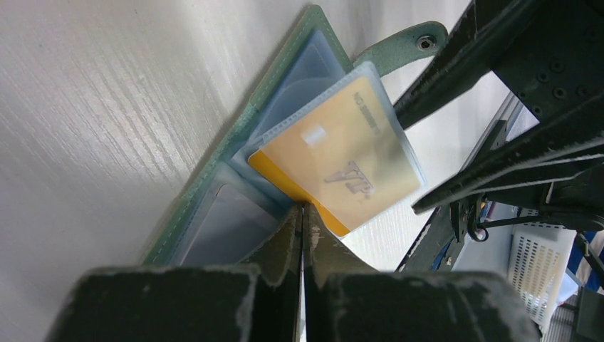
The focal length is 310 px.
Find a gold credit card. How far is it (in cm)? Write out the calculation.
Pixel: (334, 162)
Endpoints: (295, 199), (392, 128)
Size in the image = sqrt((392 - 295)^2 + (199 - 128)^2) = 120 px
True size ≈ 5.3 cm
Distance = focal length * true size / size in the image = 310 * 5.3 / 120 = 13.7 cm
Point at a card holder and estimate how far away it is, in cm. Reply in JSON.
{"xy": [208, 234], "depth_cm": 11.4}
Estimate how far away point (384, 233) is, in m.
0.236
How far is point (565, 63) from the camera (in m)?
0.127
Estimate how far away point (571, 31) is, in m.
0.120
